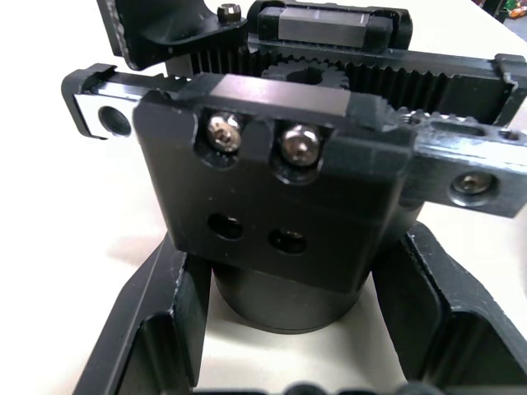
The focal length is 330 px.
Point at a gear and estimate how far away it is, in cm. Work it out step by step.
Pixel: (305, 72)
Endpoints: (269, 66), (346, 77)
Size in the image = sqrt((346 - 269)**2 + (77 - 66)**2) = 78 px
Actual size ~ 1.4 cm
Depth = focal length * actual size / size in the image = 330 * 1.4 / 78 = 5.9 cm
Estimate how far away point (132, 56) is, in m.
0.059
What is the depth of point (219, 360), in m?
0.079
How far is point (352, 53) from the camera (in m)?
0.065
